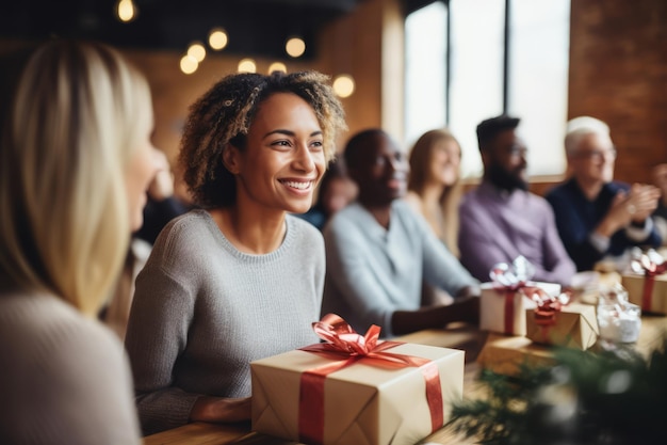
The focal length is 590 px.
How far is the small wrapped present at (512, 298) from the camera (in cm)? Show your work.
Edge pixels: (531, 264), (480, 329)
True size: about 22.3 cm
Size in pixels = sqrt((531 - 480)^2 + (329 - 264)^2) = 83 px
Depth = focal length * true size / size in pixels = 590 * 22.3 / 83 = 158.5 cm
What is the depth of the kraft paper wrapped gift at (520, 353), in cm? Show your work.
Edge pixels: (478, 355), (554, 355)
True size: about 17.7 cm
Size in pixels = 554 - 478 = 76 px
Depth = focal length * true size / size in pixels = 590 * 17.7 / 76 = 137.4 cm
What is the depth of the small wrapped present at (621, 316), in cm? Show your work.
Edge pixels: (618, 283), (618, 342)
True size: about 14.7 cm
Size in pixels = 342 - 283 = 59 px
Depth = focal length * true size / size in pixels = 590 * 14.7 / 59 = 147.0 cm
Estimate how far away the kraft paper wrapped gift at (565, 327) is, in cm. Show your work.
Edge pixels: (526, 326), (597, 326)
True size: about 16.8 cm
Size in pixels = 597 - 526 = 71 px
Depth = focal length * true size / size in pixels = 590 * 16.8 / 71 = 139.6 cm
